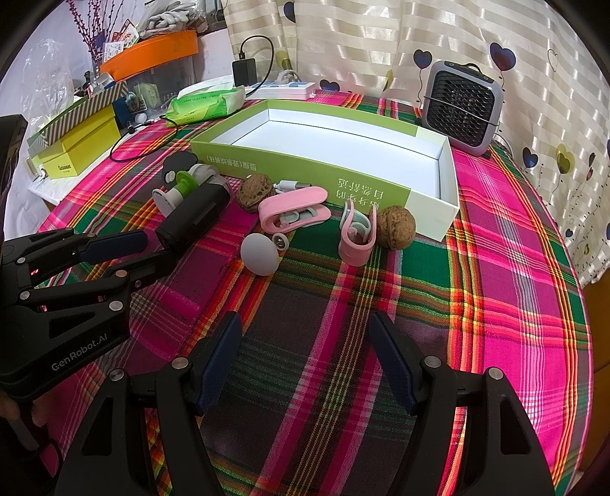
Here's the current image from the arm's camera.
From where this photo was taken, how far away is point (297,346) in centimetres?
11.7
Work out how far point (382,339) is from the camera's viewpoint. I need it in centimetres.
9.5
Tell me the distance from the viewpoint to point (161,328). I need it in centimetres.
12.0
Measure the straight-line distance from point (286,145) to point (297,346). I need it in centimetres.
21.8
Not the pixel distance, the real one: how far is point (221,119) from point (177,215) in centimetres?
27.4
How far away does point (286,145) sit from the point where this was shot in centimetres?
24.8
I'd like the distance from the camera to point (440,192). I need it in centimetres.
19.5
